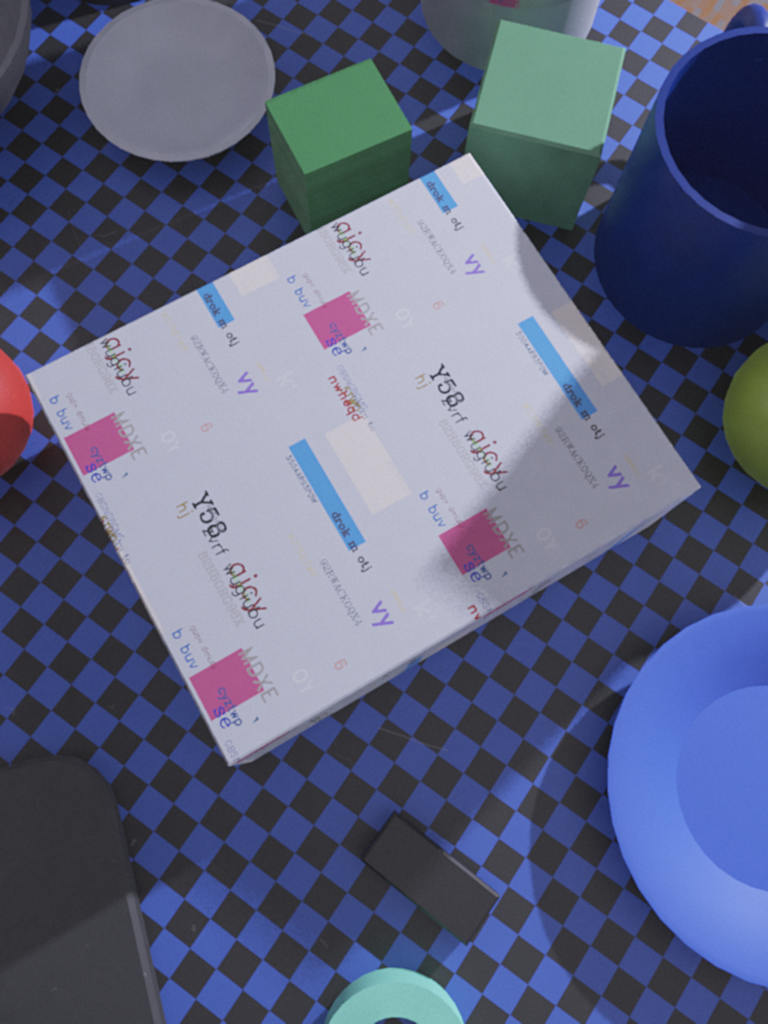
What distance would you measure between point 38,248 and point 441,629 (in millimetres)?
261

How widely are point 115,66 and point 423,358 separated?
0.229 metres

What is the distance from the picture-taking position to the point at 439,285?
333mm

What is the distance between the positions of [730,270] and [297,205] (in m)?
0.187

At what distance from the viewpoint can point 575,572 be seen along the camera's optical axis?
37.0 cm

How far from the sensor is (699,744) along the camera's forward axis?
0.349 meters

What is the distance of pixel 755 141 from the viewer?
0.385m

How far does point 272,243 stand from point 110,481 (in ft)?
0.506

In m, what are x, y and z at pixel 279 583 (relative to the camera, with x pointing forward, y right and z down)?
(0.304, -0.036, 0.025)

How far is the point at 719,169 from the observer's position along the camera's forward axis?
0.408 m

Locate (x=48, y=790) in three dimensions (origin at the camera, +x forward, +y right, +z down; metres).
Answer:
(0.334, -0.128, 0.106)

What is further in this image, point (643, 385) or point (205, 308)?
point (643, 385)

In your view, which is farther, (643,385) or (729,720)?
(643,385)

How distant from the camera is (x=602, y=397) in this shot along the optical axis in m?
0.323

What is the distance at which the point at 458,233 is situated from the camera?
339mm

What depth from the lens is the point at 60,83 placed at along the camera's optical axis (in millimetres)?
425

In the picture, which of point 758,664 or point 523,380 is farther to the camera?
point 758,664
